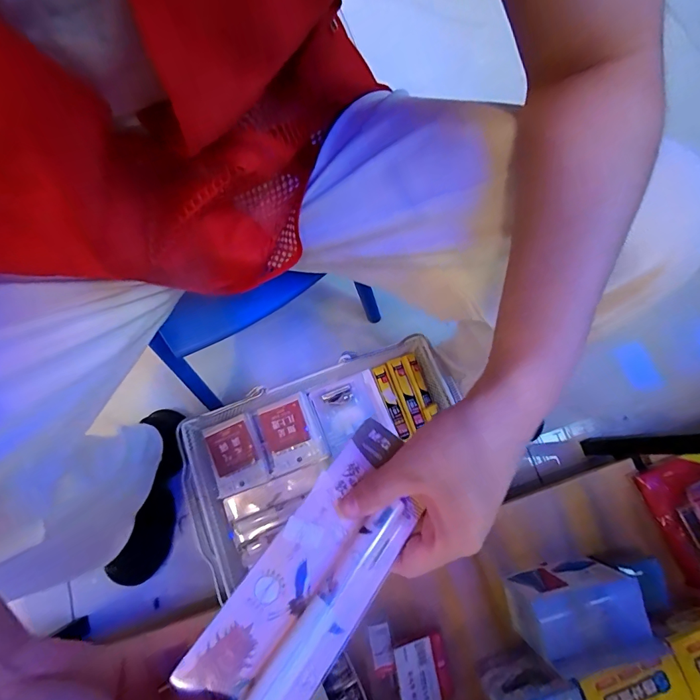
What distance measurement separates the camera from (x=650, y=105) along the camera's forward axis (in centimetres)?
22.7

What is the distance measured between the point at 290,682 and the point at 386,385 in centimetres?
42.3

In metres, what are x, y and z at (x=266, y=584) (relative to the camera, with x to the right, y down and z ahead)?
(-0.044, 0.125, 0.214)

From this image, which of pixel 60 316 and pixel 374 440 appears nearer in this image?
pixel 374 440

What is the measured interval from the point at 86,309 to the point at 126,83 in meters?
0.206

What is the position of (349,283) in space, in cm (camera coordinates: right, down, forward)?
(-0.2, -12.7, 76.5)

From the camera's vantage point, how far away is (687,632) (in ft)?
1.487

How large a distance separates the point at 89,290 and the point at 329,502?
27.8cm

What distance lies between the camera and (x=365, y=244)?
37.2 cm

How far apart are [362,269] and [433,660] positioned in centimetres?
49.0

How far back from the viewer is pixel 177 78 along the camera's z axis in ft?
0.592

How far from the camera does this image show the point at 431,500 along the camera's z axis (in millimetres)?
213

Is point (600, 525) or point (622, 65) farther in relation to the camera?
point (600, 525)

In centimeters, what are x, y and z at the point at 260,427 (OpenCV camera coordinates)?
(-12.6, 10.9, 56.5)

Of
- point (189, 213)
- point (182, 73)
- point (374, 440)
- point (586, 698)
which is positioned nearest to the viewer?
point (182, 73)

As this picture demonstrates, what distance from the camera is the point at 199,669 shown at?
0.195 m

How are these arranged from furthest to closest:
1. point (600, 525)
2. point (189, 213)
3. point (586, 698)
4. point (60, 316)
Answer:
point (600, 525)
point (586, 698)
point (60, 316)
point (189, 213)

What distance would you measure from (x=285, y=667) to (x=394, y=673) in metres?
0.404

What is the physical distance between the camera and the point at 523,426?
0.677 ft

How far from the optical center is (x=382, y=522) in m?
0.223

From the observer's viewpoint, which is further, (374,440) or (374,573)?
(374,440)

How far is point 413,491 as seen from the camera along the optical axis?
0.209 metres

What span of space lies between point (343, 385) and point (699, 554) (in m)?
0.517
